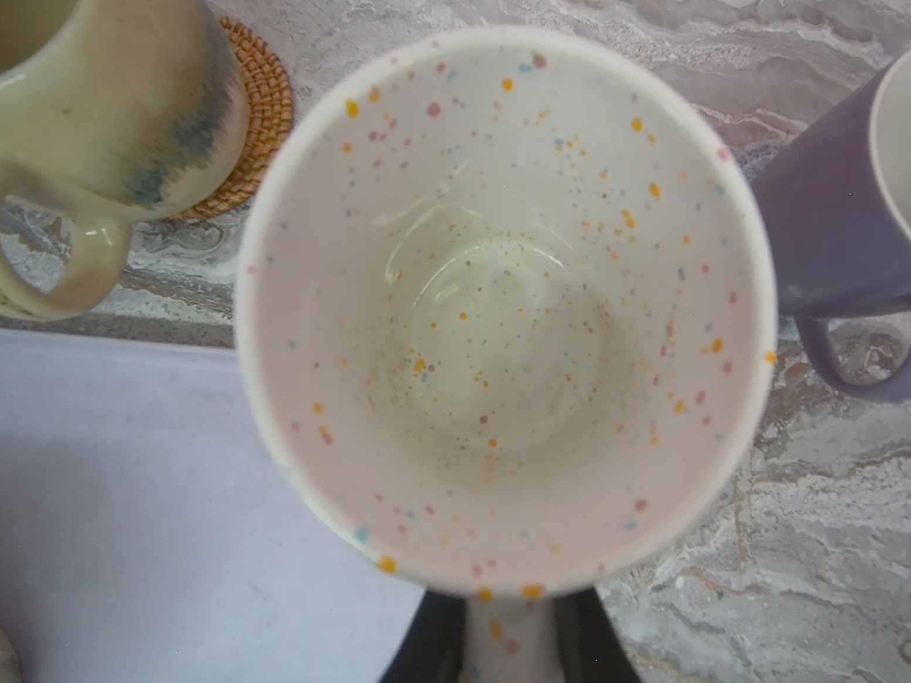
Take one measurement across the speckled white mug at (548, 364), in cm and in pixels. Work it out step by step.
Physical size ≈ 8.6 cm
Edges: (288, 141), (708, 502)
Size in pixels = sqrt((708 - 288)^2 + (502 - 141)^2) = 554 px
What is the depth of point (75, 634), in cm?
16.5
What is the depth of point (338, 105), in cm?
6.5
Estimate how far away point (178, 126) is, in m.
0.14
